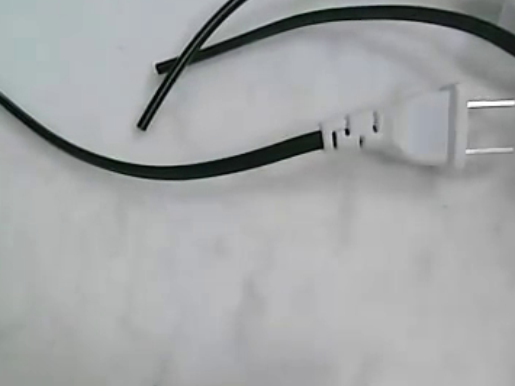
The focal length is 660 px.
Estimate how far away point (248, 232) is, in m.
0.179
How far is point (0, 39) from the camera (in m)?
0.206
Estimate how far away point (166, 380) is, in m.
0.172
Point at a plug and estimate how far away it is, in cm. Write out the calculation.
Location: (422, 129)
Endpoints: (416, 162), (420, 94)
Span in pixels = sqrt((420 - 416)**2 + (162 - 94)**2) = 68 px
Real span ~ 1.7 cm
Distance from the camera = focal length * real span / span in pixels = 660 * 1.7 / 68 = 16.5 cm
